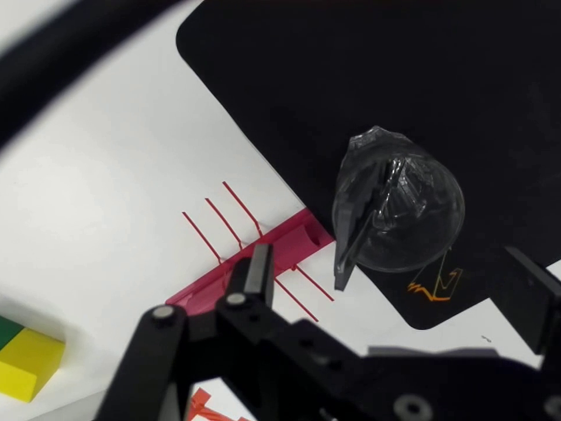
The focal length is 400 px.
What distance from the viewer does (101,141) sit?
37.2 centimetres

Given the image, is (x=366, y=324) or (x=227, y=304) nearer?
(x=227, y=304)

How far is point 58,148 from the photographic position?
37.9 centimetres

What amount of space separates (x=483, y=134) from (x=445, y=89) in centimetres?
5.1

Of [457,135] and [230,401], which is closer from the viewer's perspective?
[457,135]

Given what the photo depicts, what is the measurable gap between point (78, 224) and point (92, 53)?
166 millimetres

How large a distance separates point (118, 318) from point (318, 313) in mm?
222

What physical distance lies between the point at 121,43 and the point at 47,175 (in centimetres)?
14.9

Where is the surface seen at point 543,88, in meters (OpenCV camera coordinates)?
(0.209, -0.097, 0.307)

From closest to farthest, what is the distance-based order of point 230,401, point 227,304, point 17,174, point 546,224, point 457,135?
point 227,304, point 457,135, point 546,224, point 17,174, point 230,401

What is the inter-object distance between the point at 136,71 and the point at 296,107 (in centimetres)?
13.8

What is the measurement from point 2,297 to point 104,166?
214 mm

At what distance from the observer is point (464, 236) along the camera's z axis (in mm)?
365

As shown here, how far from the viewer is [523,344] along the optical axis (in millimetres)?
410

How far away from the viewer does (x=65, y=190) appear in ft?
1.301

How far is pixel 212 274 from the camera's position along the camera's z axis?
412 millimetres

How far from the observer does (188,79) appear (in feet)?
1.115

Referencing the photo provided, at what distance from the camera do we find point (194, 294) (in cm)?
41.7

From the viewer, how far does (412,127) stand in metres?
0.331

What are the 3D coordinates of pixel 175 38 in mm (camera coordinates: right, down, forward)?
(-84, -139, 327)

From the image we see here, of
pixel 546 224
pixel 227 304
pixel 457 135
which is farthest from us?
pixel 546 224

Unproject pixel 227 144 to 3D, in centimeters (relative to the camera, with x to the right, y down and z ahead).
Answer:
(-4.7, -5.9, 35.8)

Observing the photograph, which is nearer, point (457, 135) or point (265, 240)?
point (457, 135)
